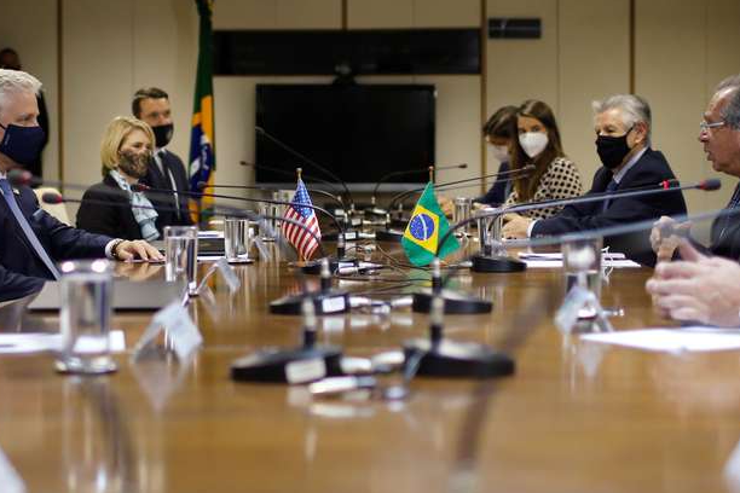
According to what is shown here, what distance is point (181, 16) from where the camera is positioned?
9.92 metres

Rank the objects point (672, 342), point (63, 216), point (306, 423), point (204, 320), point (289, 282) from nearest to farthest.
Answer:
point (306, 423) → point (672, 342) → point (204, 320) → point (289, 282) → point (63, 216)

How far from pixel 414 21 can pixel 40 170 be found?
3.47m

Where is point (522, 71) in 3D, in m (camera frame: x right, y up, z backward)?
(1.31, 1.49, -9.82)

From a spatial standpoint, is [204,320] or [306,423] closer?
[306,423]

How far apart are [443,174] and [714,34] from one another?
8.54 ft

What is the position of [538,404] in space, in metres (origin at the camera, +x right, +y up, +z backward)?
(0.20, -0.18, -1.33)

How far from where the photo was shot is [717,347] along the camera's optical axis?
1.73 metres

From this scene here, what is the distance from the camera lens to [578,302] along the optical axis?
1908 mm

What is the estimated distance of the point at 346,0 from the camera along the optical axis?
983 cm

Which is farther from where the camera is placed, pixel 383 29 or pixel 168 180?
pixel 383 29

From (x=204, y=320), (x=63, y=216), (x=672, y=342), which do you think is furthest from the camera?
(x=63, y=216)

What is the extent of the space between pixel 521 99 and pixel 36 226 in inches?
258

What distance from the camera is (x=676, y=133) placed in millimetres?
9823

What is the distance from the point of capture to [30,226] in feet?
11.9

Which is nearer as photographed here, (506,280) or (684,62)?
(506,280)

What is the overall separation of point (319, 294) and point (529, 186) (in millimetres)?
4081

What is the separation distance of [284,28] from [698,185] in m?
7.77

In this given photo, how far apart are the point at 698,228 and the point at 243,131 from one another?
12.8 ft

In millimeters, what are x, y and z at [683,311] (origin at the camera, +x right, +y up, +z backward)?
(535, -110, -1949)

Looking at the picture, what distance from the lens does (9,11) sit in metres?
9.90

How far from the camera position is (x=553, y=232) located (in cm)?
499

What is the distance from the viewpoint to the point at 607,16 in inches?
386
